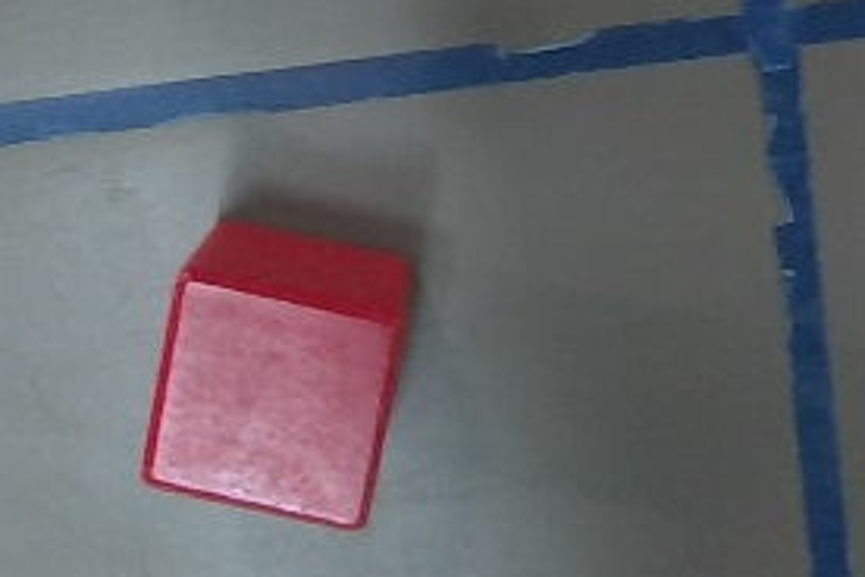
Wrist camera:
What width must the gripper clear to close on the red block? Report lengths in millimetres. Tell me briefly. I'd say 46 mm.
